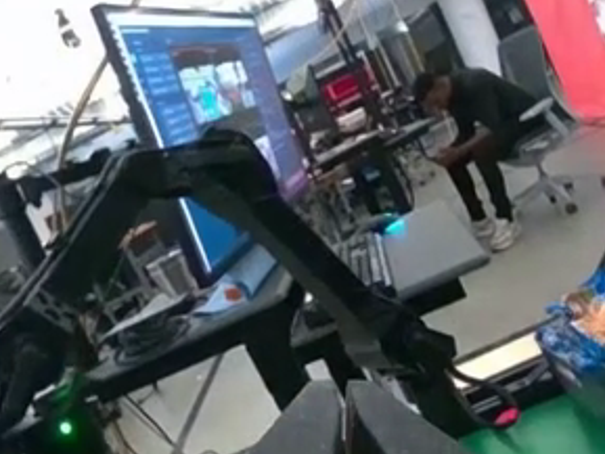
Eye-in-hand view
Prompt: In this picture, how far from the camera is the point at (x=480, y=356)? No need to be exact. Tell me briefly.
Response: The distance from the camera to the point at (x=480, y=356) is 0.9m.

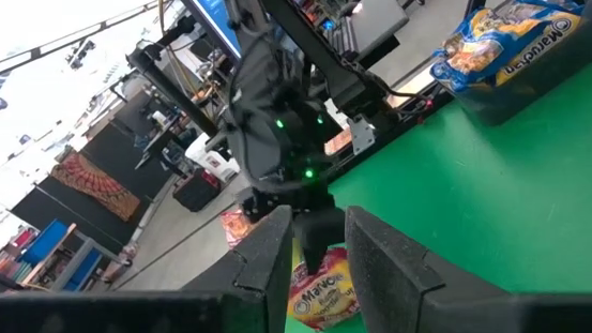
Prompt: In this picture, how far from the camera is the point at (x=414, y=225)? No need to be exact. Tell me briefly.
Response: The distance from the camera to the point at (x=414, y=225) is 0.5m.

